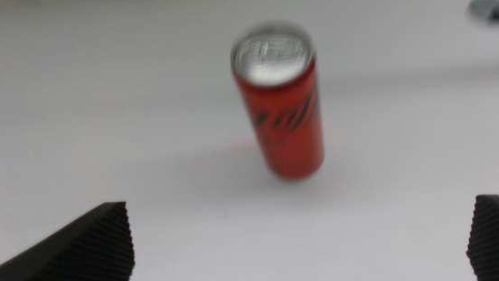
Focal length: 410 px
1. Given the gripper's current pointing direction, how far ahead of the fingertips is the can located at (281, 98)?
0.138m
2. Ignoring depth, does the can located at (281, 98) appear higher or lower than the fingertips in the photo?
Higher
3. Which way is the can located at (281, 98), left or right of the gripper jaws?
Left
